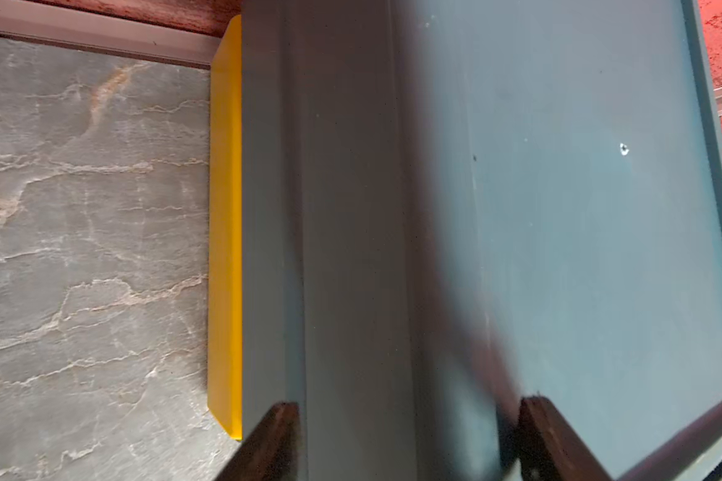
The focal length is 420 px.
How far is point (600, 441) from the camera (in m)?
0.112
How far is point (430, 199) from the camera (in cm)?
8.8
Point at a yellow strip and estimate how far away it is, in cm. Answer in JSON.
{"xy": [226, 65], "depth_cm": 23.7}
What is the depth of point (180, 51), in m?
0.284
